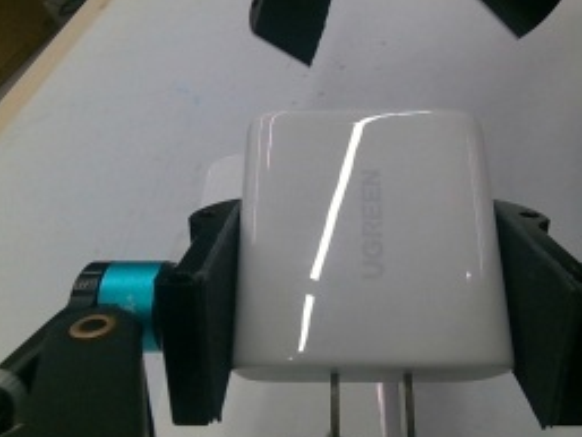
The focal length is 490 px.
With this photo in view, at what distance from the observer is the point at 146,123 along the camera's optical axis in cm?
37.5

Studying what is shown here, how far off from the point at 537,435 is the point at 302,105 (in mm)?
233

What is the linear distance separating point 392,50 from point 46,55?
1.315 feet

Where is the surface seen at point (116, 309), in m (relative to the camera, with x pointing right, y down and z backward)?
(-0.026, 0.014, -0.076)

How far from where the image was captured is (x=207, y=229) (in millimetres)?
94

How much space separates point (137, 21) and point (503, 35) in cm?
35.7

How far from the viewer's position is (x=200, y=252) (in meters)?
0.08

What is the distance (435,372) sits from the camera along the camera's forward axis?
0.08 metres

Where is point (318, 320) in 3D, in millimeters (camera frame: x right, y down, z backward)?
(5, 18, -87)

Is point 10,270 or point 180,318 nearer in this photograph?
point 180,318

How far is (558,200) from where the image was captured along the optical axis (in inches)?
8.51

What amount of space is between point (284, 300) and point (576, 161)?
19.7cm

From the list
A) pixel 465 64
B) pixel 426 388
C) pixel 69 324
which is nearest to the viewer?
pixel 69 324

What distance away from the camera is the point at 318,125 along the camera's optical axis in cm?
10.3

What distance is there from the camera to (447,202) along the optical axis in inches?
3.60

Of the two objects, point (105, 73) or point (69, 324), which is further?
point (105, 73)

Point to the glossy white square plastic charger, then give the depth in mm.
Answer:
(367,256), 90 mm

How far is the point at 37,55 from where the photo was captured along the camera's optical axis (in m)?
2.65
